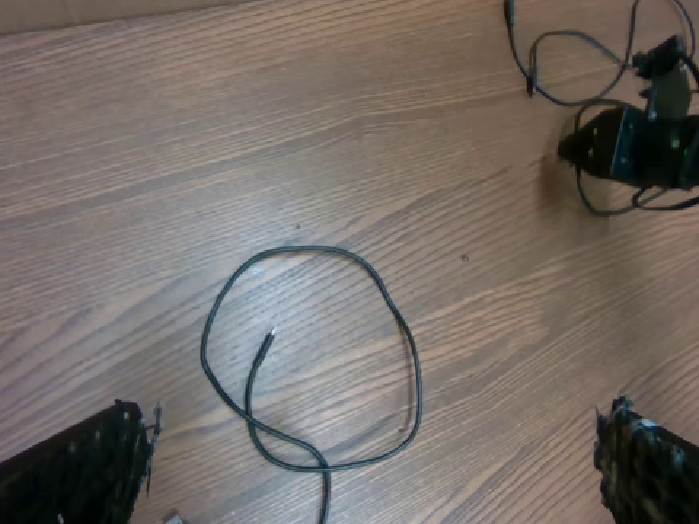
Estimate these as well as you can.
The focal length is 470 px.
Query: I need to know if the spot at pixel (441, 153) is closer than 39 centimeters to the camera.
(A) No
(B) Yes
Result: (A) No
Query: Is the spot at pixel (459, 147) further away from the camera than the spot at pixel (434, 405)?
(A) No
(B) Yes
Result: (B) Yes
Query: Which is more close to camera, the spot at pixel (51, 373) or the spot at pixel (392, 411)?
(A) the spot at pixel (392, 411)
(B) the spot at pixel (51, 373)
Result: (B) the spot at pixel (51, 373)
Query: From the camera, how far is the spot at pixel (41, 389)?
(A) 60 centimeters
(B) 38 centimeters
(C) 94 centimeters
Result: (B) 38 centimeters
Query: how far apart the spot at pixel (264, 259) and the spot at pixel (434, 405)
(A) 47 centimeters
(B) 22 centimeters
Result: (B) 22 centimeters
Query: If you stretched a string from the spot at pixel (51, 373) straight to the spot at pixel (392, 411), how long would it be?
(A) 29 centimeters
(B) 51 centimeters
(C) 16 centimeters
(D) 9 centimeters
Result: (A) 29 centimeters
Query: If you measured straight from the spot at pixel (41, 389) to the spot at pixel (441, 153) with a ruler, what would you get?
(A) 85 centimeters
(B) 328 centimeters
(C) 167 centimeters
(D) 43 centimeters
Result: (D) 43 centimeters
Query: I want to know how far the spot at pixel (264, 259) is from the camera.
(A) 9 centimeters
(B) 20 centimeters
(C) 4 centimeters
(D) 45 centimeters
Result: (D) 45 centimeters
